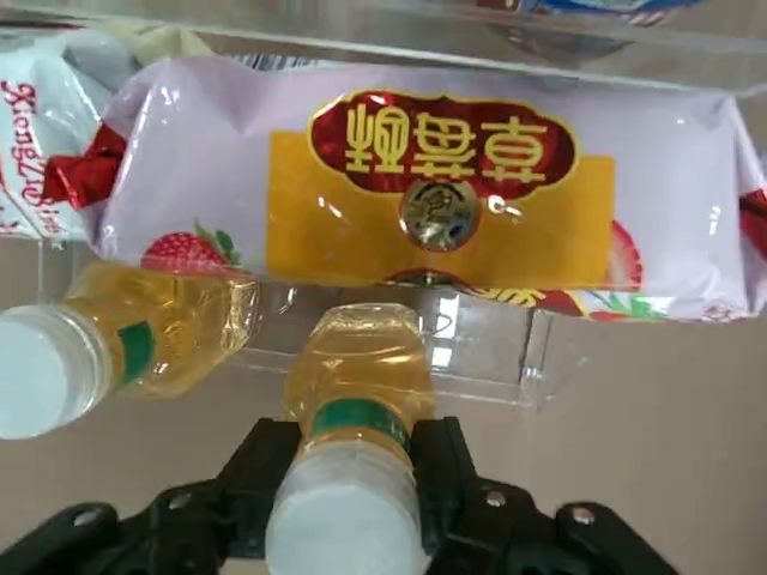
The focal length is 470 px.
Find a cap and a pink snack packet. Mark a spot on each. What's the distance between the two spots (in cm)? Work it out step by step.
Cap: pixel (344, 515), depth ≈ 9.8 cm
Pink snack packet: pixel (584, 200), depth ≈ 10.7 cm
Difference across the image ≈ 8.8 cm
Depth difference = 10.7 - 9.8 = 0.9 cm
Total distance = sqrt(difference across the image^2 + depth difference^2) = sqrt(8.8^2 + 0.9^2) = 8.8 cm
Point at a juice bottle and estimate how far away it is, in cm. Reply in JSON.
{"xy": [142, 332], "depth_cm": 17.8}
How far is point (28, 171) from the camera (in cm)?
11.9
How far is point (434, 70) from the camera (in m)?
0.115
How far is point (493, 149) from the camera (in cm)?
10.8
